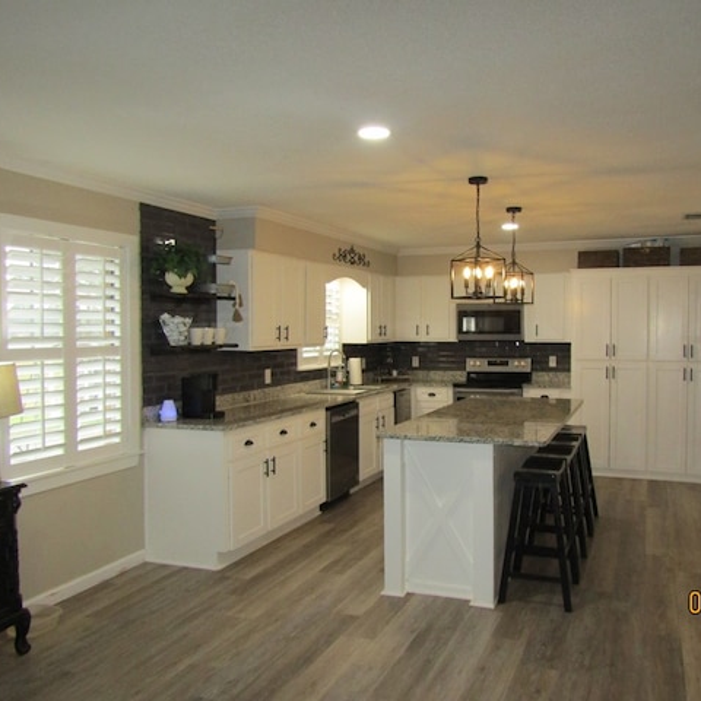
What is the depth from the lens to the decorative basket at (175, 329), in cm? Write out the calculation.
Opposite edges: (175, 315), (175, 346)
True size across the line of sight: about 21.5 cm
Size in pixels = 346 - 315 = 31 px
Focal length: about 640 px
Depth = focal length * true size / size in pixels = 640 * 21.5 / 31 = 443.9 cm
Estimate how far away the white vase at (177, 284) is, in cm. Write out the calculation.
Opposite edges: (164, 277), (195, 277)
True size across the line of sight: about 20.9 cm
Size in pixels = 195 - 164 = 31 px
Depth = focal length * true size / size in pixels = 640 * 20.9 / 31 = 431.5 cm
